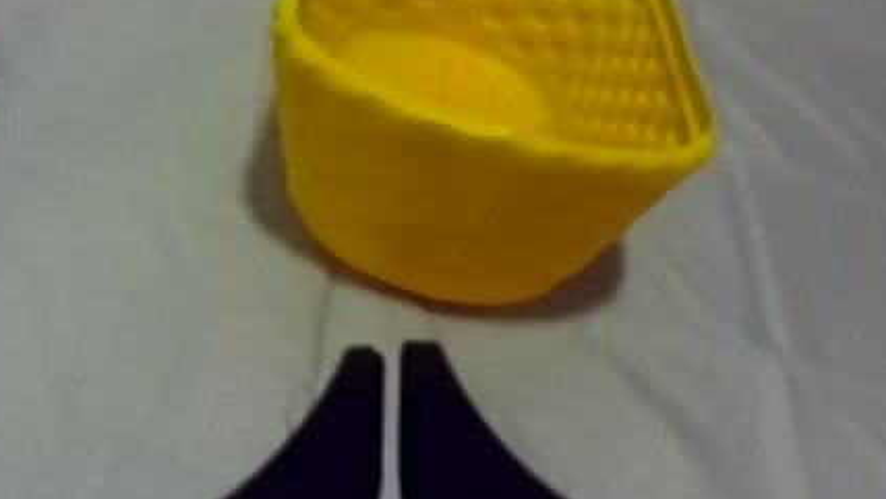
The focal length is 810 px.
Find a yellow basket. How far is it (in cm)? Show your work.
Pixel: (462, 166)
Opposite edges: (277, 3), (666, 187)
Size in pixels = √((666 − 277)² + (187 − 3)²) = 430 px
Physical size ≈ 15.8 cm
Depth = focal length × physical size ÷ size in pixels = 810 × 15.8 ÷ 430 = 29.8 cm
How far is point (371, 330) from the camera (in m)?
0.327
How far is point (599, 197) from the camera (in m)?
0.289
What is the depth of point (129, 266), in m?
0.315
